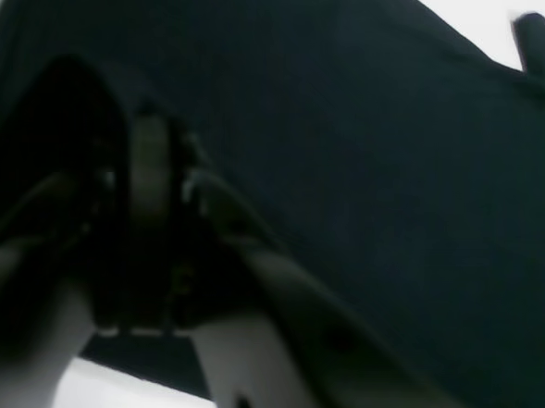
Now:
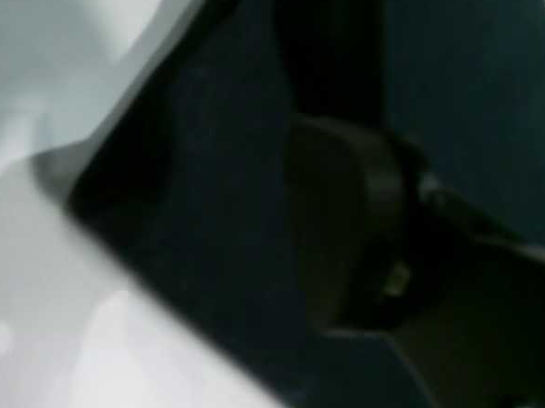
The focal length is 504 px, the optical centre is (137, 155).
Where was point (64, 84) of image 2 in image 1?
out of view
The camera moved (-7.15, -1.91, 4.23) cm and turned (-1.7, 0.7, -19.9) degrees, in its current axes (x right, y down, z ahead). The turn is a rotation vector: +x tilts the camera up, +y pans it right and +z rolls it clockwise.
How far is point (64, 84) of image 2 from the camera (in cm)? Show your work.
Match in image 1: out of view, so can't triangulate
Estimated depth ≈ 13.3 cm
